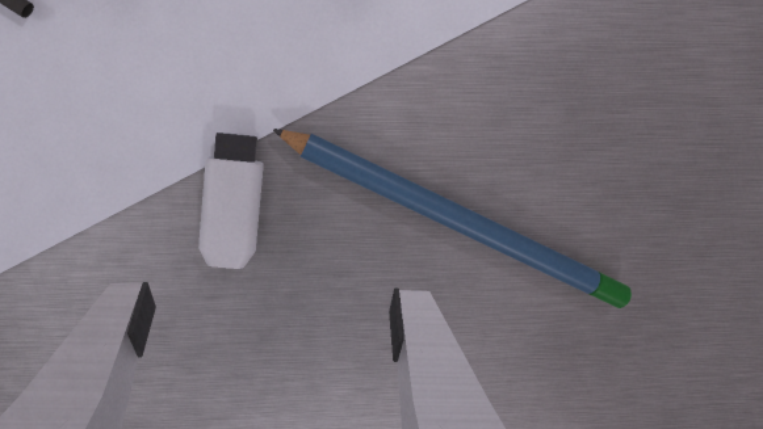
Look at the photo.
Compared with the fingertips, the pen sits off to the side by 0.059 m right.
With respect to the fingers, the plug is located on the left.
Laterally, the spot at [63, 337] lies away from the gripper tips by 0.085 m left.
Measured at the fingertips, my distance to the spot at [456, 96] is 0.103 m.
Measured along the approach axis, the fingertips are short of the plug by 0.049 m.
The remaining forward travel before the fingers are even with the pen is 0.049 m.
